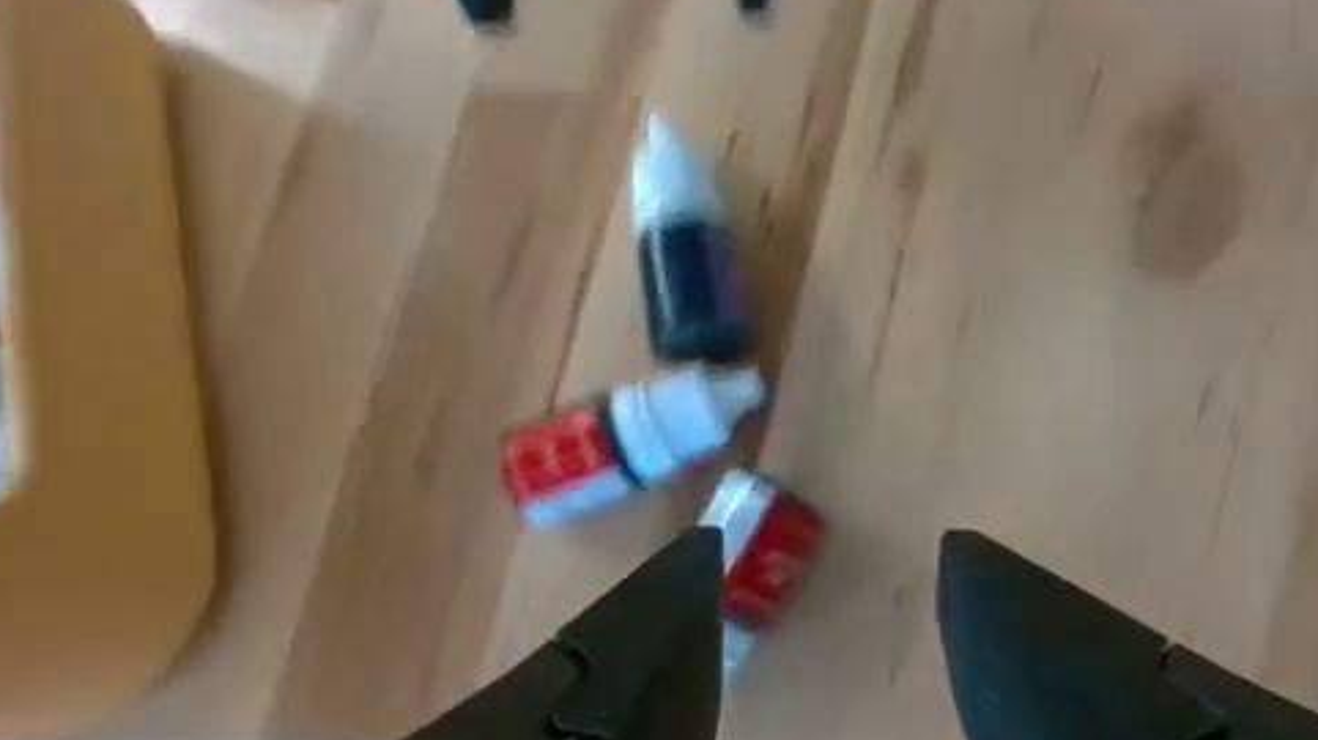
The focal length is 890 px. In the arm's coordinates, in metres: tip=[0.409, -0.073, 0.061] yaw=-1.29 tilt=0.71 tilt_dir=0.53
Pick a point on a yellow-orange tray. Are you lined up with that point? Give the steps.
Yellow-orange tray: pixel (75, 333)
Going straight down, the gripper lands at: (883, 619)
Offset right in the image ≈ -0.140 m
Offset up in the image ≈ 0.051 m
Image right, in the arm's axes = (cos(yaw), sin(yaw)) = (cos(-1.29), sin(-1.29)) = (0.277, -0.961)
Image up, in the arm's axes = (-sin(yaw), cos(yaw)) = (0.961, 0.277)
Move = offset right · image right + offset up · image up = -0.140 · (0.277, -0.961) + 0.051 · (0.961, 0.277) = (0.010, 0.149) m
Goal = tip + move = (0.409, -0.073) + (0.010, 0.149) = (0.419, 0.076) m
Length of the move = √(0.010² + 0.149²) = 0.149 m
Lined up (within 0.02 m)? 0.149 ≥ 0.02, so no
